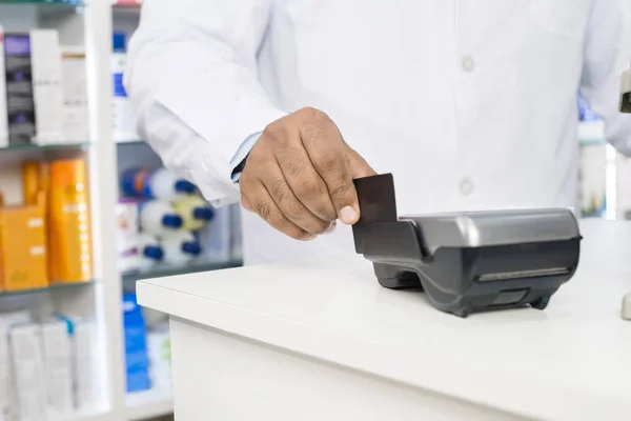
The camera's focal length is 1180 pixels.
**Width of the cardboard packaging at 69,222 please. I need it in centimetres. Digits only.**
5.5

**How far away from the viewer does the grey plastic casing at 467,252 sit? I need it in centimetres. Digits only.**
77.0

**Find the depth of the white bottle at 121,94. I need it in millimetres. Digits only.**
1692

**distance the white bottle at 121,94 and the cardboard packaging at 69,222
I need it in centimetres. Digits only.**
20.8

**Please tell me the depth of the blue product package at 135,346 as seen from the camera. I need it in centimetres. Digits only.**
173.0

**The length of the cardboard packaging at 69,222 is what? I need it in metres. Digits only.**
0.166

